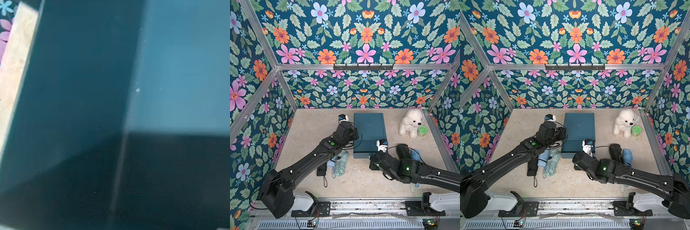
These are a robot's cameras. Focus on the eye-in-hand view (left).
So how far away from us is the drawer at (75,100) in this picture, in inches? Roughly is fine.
about 6 in
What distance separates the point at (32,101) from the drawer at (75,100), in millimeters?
about 17 mm
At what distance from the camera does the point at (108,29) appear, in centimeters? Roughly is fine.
about 16 cm
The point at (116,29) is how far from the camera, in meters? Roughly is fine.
about 0.16 m
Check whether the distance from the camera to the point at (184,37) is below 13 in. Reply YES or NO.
YES
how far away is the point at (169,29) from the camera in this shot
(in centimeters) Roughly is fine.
about 16 cm
